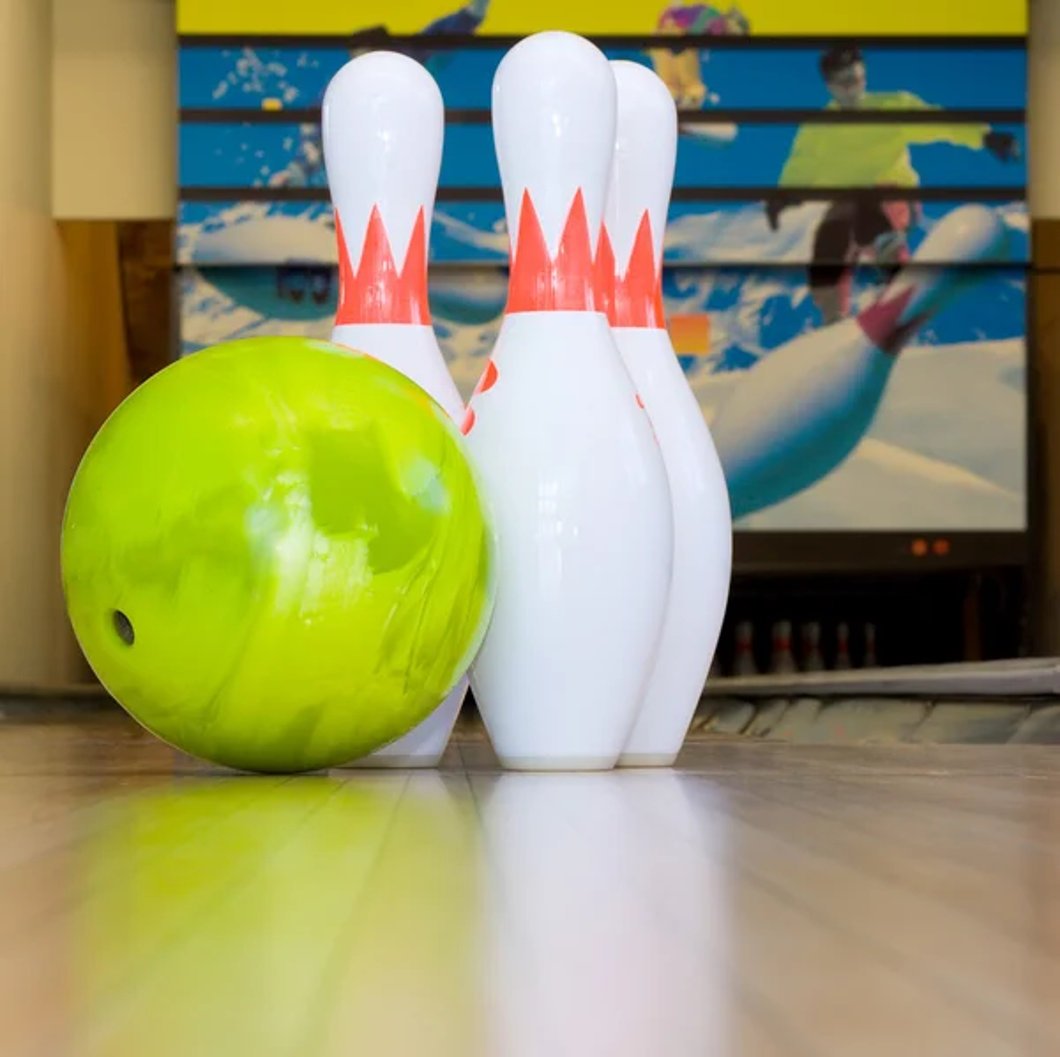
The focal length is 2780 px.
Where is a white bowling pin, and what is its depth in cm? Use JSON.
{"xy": [566, 441], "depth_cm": 145.1}
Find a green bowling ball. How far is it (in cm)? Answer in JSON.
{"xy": [278, 554], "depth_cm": 136.3}
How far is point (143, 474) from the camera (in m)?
1.384
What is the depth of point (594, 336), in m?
1.478
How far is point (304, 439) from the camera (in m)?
1.383
